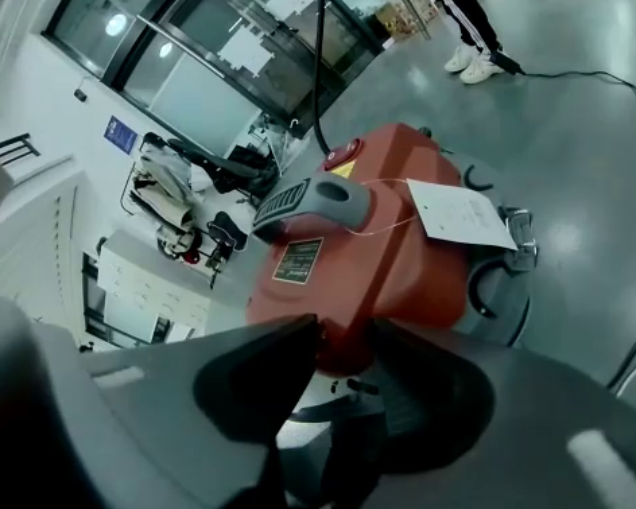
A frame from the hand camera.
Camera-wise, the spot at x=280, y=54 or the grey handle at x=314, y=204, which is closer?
the grey handle at x=314, y=204

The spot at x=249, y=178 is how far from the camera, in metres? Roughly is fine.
2.2 m

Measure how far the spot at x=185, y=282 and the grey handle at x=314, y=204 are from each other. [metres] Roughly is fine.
3.3 m

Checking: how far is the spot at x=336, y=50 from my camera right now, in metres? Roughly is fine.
1.7 m

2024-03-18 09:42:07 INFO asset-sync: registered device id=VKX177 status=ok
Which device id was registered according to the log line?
VKX177

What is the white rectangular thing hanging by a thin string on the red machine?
It looks like a paper tag or label.

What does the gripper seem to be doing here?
It seems to be reaching toward a red machine with a grey handle, perhaps to take hold of it.

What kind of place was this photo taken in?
It looks like an indoor room with a smooth grey floor, white walls and glass doors or windows.

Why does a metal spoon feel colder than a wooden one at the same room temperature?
Metal conducts heat away from your hand faster than wood does, so it feels colder.

